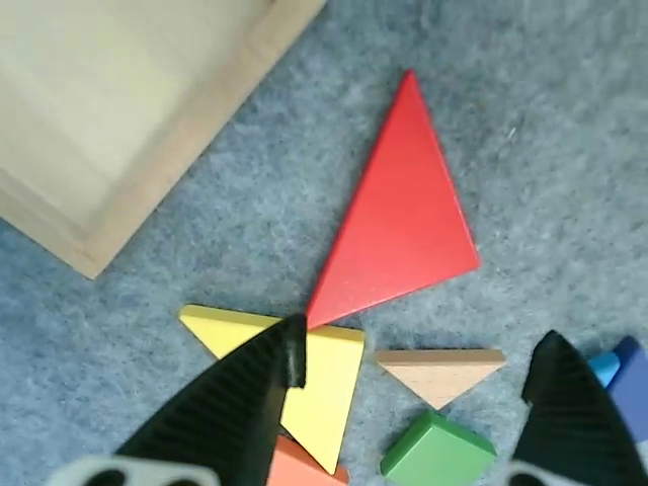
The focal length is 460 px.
real distance the point at [346, 191] to the point at [599, 57] (m): 0.09
the point at [346, 191] depth (from camera) (m): 0.16
nearer item, the point at [584, 335] vs the point at [269, 21]: point at [269, 21]
range the point at [304, 93] to the point at [578, 195] (m): 0.10
the point at [180, 262] → the point at [269, 21] length (m): 0.09
